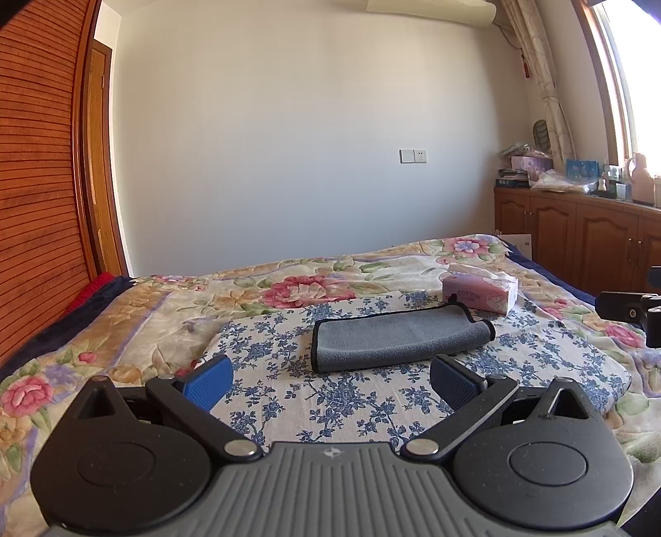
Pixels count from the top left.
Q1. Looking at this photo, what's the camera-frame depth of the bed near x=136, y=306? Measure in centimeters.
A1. 74.1

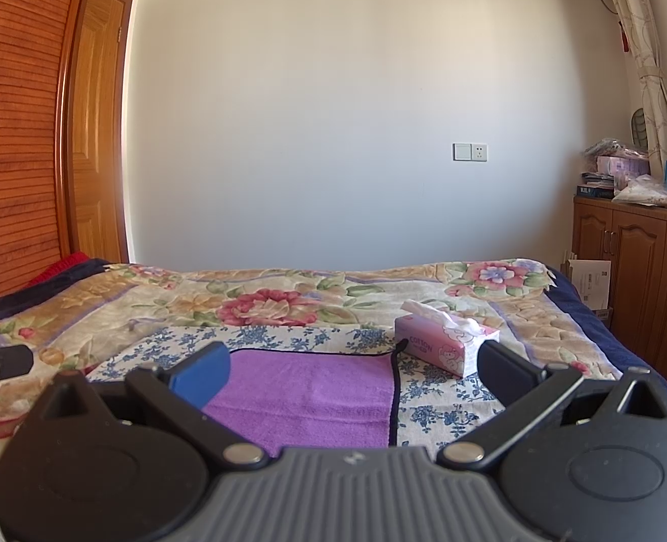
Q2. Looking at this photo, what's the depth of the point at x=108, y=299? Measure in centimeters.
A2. 88.5

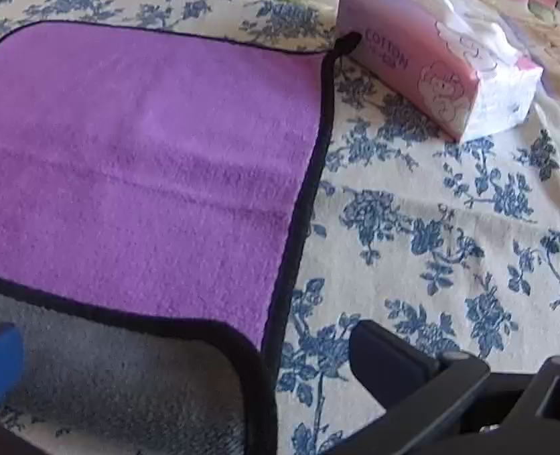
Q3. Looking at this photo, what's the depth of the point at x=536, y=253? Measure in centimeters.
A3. 26.8

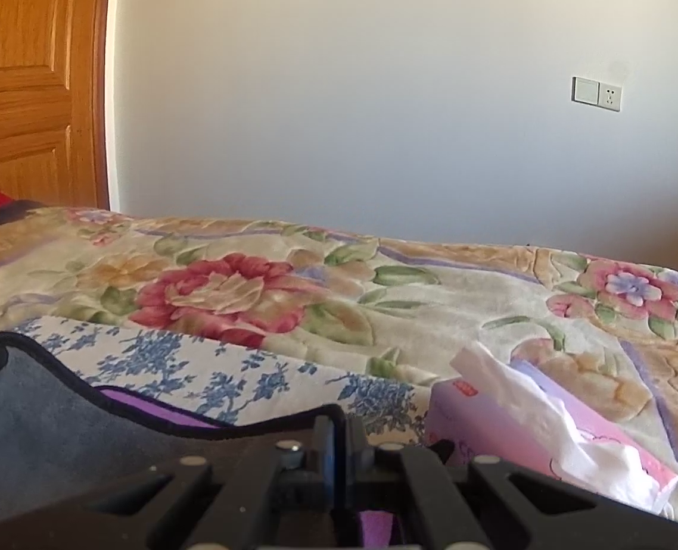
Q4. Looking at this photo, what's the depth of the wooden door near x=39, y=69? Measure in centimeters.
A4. 129.4

